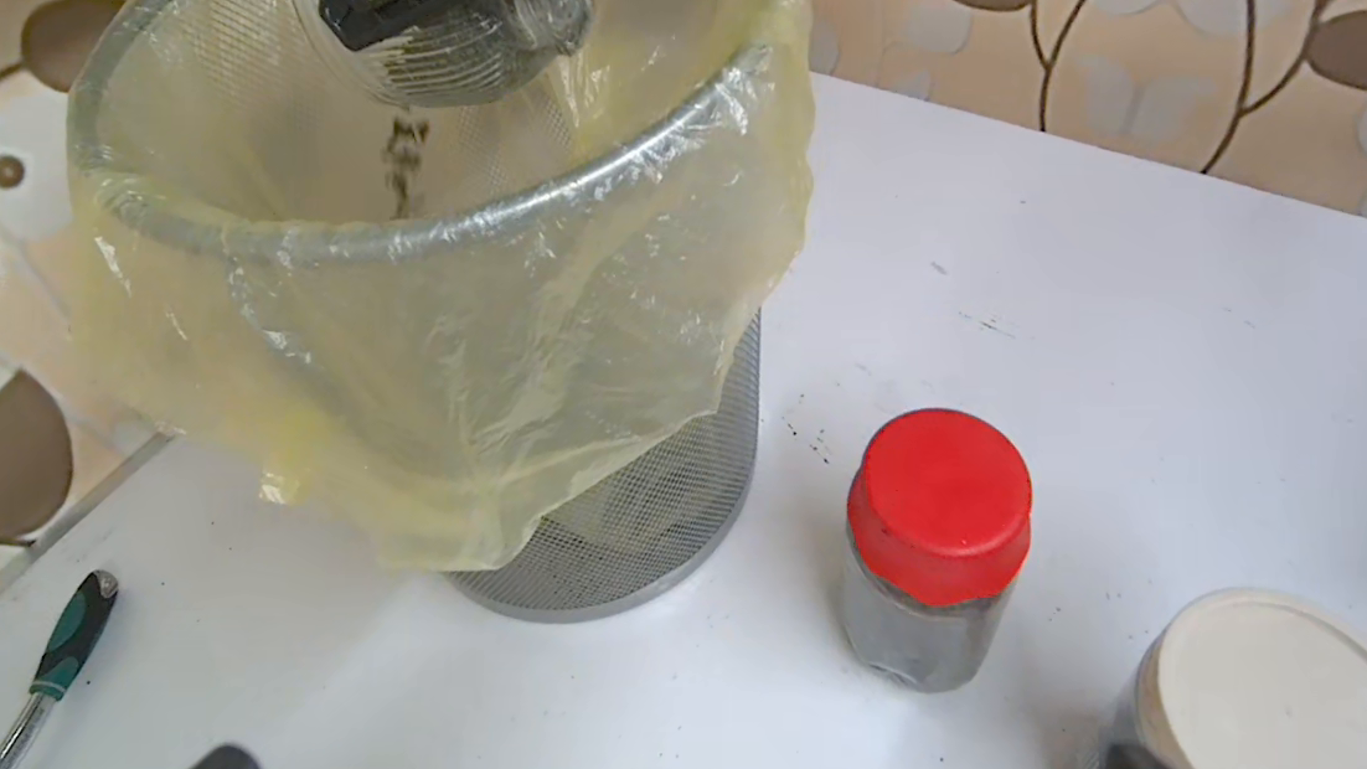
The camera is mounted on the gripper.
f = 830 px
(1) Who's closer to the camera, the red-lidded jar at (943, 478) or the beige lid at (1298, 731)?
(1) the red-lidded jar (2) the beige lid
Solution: 2
